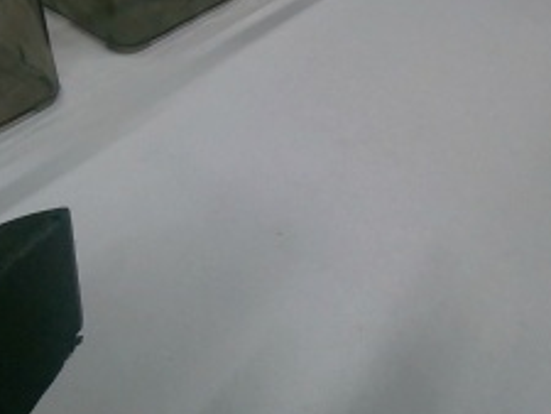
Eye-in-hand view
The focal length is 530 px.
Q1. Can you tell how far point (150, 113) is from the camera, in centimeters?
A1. 20.0

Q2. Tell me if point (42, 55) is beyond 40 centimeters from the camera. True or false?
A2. False

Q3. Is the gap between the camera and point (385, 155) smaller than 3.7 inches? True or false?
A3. False

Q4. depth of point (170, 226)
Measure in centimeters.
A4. 16.8

